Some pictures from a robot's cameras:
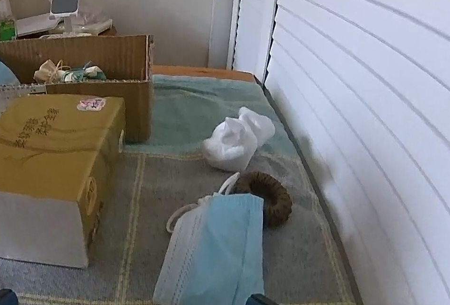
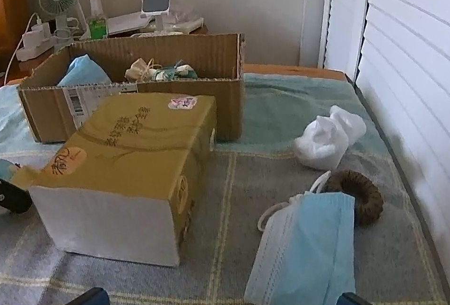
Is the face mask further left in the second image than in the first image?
no
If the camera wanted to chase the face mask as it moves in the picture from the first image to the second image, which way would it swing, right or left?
right
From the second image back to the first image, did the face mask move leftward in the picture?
yes
